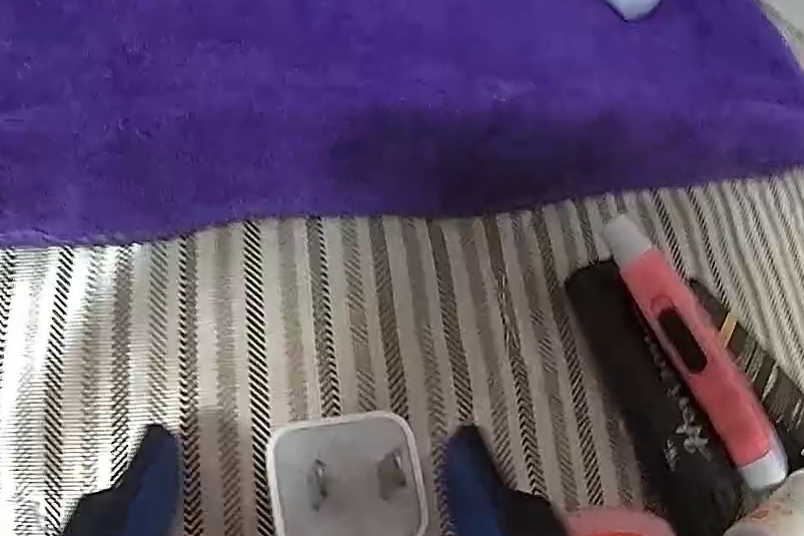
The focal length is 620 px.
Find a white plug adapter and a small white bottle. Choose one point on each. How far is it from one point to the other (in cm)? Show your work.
White plug adapter: at (349, 497), depth ≈ 12.5 cm
Small white bottle: at (786, 535), depth ≈ 10.1 cm
Gap across the image ≈ 10.2 cm
Depth gap = 12.5 − 10.1 = 2.4 cm
Distance = √(gap across the image² + depth gap²) = √(10.2² + 2.4²) = 10.5 cm
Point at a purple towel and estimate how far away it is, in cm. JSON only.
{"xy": [279, 68], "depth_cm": 17.2}
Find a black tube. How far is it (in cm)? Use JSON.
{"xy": [651, 405], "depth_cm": 13.2}
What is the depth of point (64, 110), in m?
0.120
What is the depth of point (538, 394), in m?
0.142
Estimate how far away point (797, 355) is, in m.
0.154
